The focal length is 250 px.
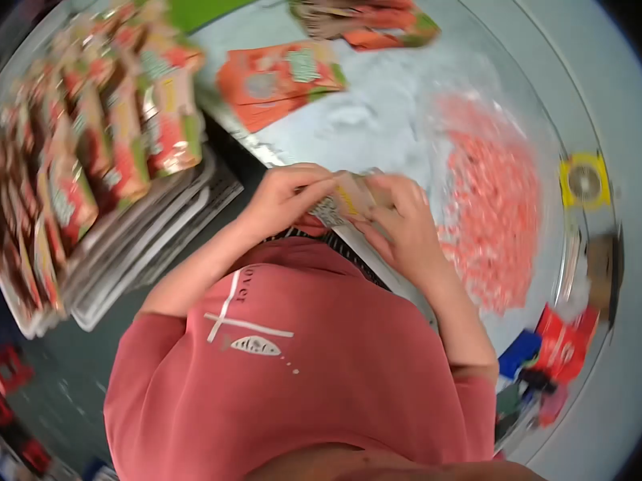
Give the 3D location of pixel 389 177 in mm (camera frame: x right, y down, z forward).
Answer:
(82, -75, 278)

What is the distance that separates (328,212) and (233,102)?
308mm

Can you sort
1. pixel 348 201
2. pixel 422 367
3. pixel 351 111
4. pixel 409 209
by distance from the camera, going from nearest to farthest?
pixel 422 367 < pixel 409 209 < pixel 348 201 < pixel 351 111

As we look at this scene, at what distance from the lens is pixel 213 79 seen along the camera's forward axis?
398 mm

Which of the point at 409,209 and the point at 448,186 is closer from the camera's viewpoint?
the point at 409,209

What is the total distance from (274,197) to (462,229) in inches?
18.21

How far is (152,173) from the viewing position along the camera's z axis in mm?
252

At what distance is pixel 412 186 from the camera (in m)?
0.274

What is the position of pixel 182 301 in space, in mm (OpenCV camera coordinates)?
(-177, 77, 274)

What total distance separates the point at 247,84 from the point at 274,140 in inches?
5.65

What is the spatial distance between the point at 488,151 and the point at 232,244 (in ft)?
1.949

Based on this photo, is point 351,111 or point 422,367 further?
point 351,111

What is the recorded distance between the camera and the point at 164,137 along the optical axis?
24.4 cm

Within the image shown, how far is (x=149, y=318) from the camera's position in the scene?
0.255 metres

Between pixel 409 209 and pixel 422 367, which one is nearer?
pixel 422 367

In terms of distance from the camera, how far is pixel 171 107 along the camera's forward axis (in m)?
0.241

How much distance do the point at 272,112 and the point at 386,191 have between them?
0.308 meters

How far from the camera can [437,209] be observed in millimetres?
524

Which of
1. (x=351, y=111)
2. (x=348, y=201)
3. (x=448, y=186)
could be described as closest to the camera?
(x=348, y=201)

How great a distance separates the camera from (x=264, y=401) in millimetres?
154

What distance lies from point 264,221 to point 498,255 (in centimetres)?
57.2

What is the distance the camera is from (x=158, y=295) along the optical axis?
291 mm

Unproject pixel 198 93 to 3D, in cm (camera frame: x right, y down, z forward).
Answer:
(-25.1, -31.2, 40.2)
